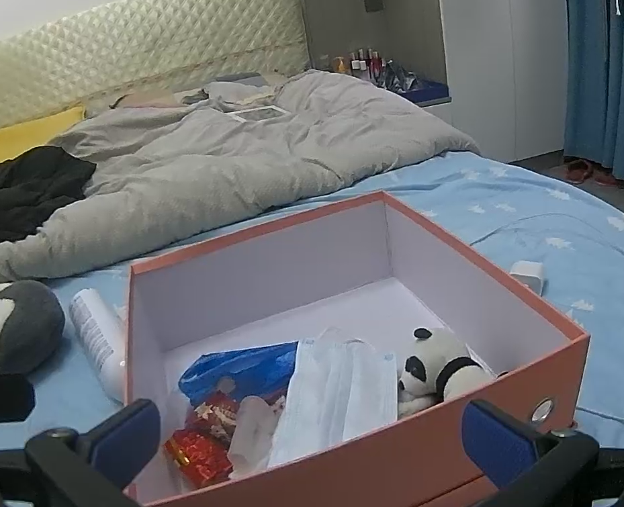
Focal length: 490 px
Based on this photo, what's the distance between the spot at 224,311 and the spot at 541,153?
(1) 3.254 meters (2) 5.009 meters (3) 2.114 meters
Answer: 3
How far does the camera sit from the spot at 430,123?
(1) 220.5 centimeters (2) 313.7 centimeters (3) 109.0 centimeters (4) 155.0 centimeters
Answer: 3
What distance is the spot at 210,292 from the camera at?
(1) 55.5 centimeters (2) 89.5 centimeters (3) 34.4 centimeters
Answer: 1
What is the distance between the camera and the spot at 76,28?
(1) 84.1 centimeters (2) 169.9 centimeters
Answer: 2
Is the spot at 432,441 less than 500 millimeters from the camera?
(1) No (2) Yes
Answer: 2
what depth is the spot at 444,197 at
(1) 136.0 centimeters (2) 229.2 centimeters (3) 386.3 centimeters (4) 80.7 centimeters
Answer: 4
